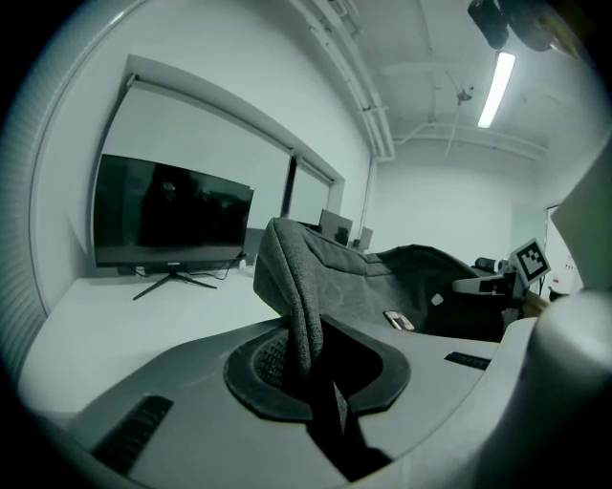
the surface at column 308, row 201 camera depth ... 1.58 m
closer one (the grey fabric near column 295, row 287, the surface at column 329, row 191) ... the grey fabric near column 295, row 287
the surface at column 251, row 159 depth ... 0.91 m
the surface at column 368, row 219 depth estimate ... 2.65 m
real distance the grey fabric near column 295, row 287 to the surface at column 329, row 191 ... 1.96 m
